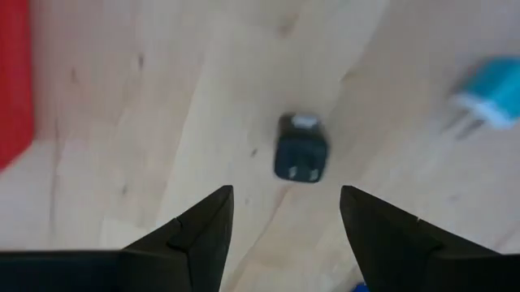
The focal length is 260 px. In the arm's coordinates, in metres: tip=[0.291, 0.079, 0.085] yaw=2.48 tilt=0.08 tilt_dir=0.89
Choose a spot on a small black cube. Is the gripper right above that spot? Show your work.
Small black cube: pixel (302, 146)
Going straight down, the gripper lands at: (278, 134)
Error right in the image ≈ 0.014 m
Error up in the image ≈ -0.004 m
Image right, in the arm's axes = (cos(yaw), sin(yaw)) = (cos(2.48), sin(2.48)) = (-0.789, 0.614)
Image up, in the arm's axes = (-sin(yaw), cos(yaw)) = (-0.614, -0.789)
Move = error right × image right + error up × image up = 0.014 × (-0.789, 0.614) + (-0.004) × (-0.614, -0.789) = (-0.009, 0.012) m
Goal = tip + move = (0.291, 0.079) + (-0.009, 0.012) = (0.282, 0.091) m
Length of the move = √((-0.009)² + 0.012²) = 0.015 m
Lined up (within 0.02 m)? 0.015 < 0.02, so yes
